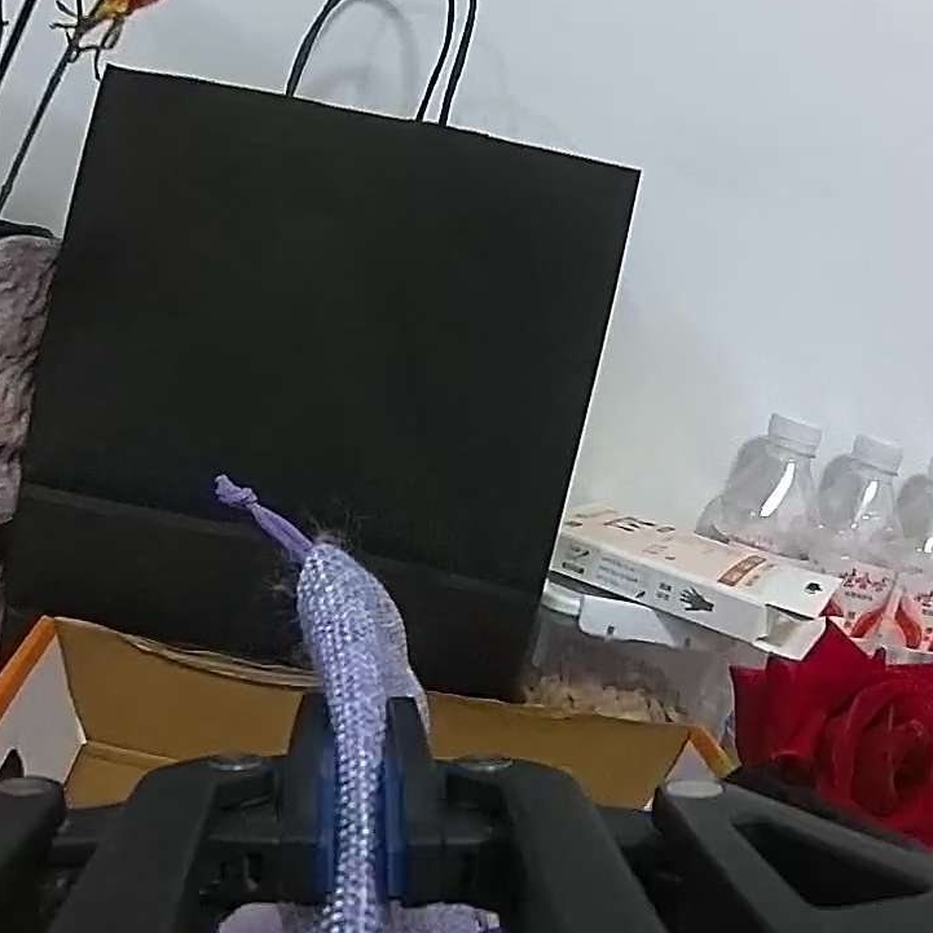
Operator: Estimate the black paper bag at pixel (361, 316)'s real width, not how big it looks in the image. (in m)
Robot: about 0.250m
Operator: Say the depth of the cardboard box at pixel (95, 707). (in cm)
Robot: about 44.9cm
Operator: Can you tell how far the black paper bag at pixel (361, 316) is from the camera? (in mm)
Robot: about 427mm
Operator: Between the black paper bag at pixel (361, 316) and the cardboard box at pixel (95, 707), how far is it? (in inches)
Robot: about 8.9in
